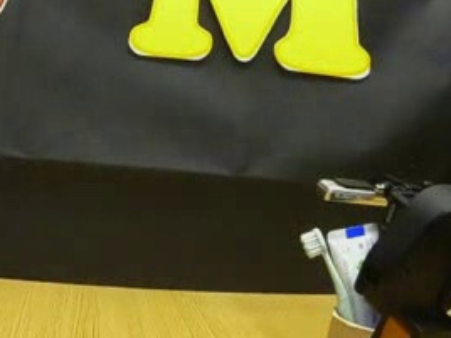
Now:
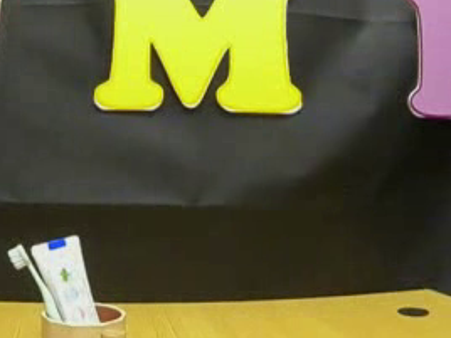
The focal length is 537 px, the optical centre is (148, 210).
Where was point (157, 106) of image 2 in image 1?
[203, 56]
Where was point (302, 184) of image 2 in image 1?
[363, 162]
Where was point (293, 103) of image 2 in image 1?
[360, 67]
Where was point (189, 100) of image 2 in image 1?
[242, 52]
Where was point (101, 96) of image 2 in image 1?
[138, 39]
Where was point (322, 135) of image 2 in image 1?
[388, 107]
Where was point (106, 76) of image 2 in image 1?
[146, 16]
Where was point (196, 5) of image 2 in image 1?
out of view
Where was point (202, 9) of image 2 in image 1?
out of view
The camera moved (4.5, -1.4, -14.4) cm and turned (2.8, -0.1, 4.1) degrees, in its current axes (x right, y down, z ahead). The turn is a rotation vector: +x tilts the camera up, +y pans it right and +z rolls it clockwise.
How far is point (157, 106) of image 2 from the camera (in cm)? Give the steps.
Same point in image 1: (203, 56)
Lens distortion: too large to triangulate
Estimated depth ≈ 85.5 cm
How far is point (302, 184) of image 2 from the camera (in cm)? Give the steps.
Same point in image 1: (363, 162)
Lens distortion: too large to triangulate
Estimated depth ≈ 85.8 cm
